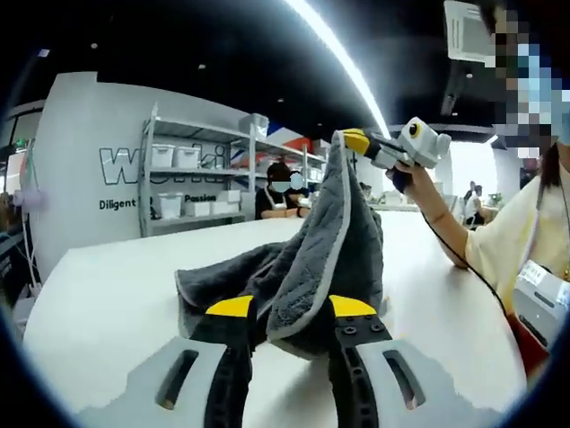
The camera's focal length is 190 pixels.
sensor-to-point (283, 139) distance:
449 cm
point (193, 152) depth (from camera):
196 cm
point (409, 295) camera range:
26 cm
